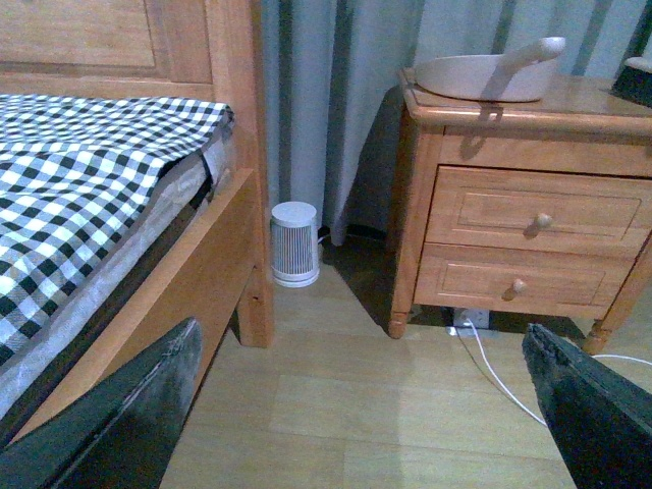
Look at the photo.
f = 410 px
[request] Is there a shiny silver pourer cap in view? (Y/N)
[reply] N
